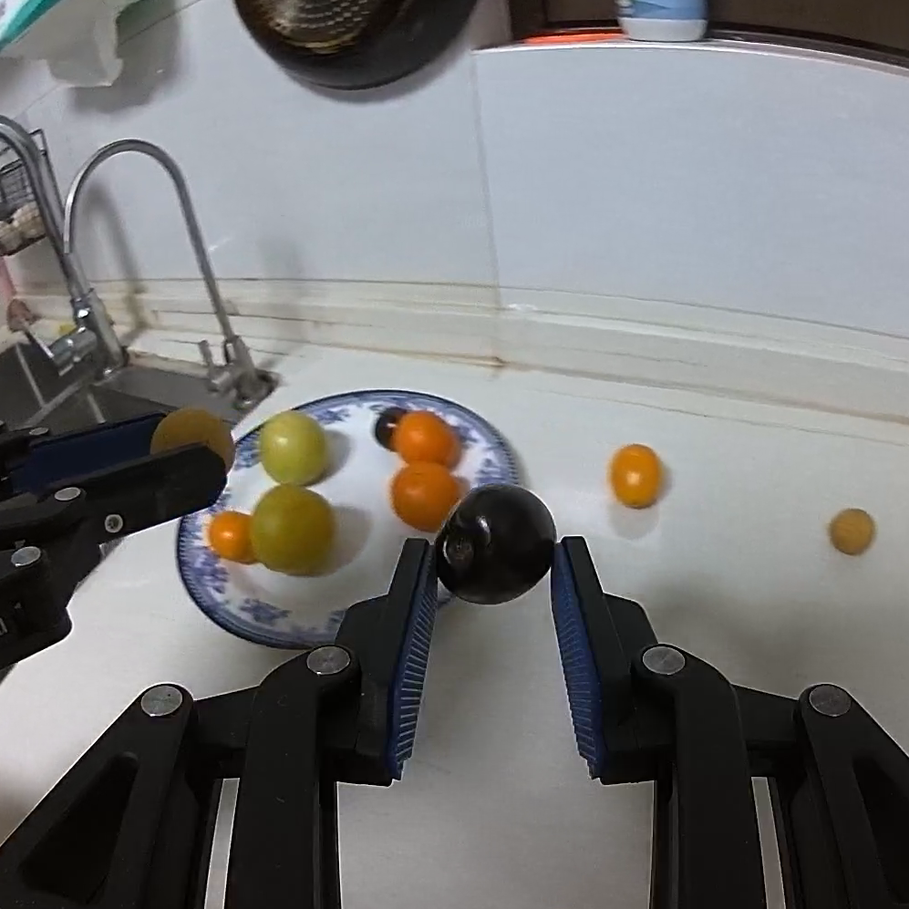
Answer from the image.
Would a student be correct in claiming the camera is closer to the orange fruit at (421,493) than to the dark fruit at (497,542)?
No.
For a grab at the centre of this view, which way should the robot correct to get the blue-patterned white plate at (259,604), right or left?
Left.
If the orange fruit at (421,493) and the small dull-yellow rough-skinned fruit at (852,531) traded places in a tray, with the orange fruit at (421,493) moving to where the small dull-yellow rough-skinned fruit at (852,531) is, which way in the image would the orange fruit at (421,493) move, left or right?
Right.
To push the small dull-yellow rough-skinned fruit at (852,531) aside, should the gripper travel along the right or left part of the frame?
Right.
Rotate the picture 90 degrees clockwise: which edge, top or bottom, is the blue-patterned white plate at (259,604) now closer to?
Top.
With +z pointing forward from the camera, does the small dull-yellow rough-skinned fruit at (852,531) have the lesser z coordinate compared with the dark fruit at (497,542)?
No.
